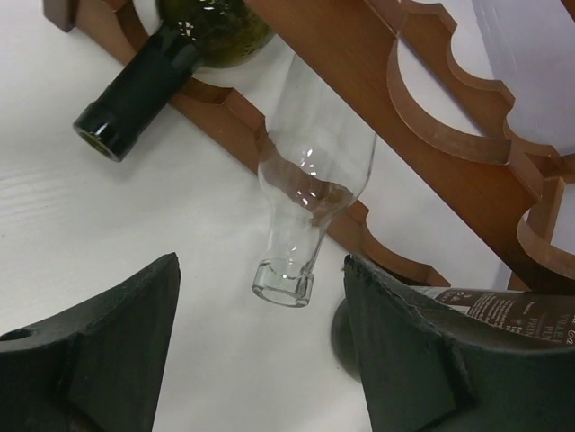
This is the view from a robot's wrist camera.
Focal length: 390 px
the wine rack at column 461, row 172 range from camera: 0.175 m
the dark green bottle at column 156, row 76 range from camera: 0.199 m
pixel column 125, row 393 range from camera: 0.089 m
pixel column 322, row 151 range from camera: 0.212 m
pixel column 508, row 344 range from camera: 0.067 m
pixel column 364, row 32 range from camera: 0.140 m
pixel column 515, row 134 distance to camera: 0.418 m
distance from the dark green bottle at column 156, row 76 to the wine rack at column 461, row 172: 0.156 m
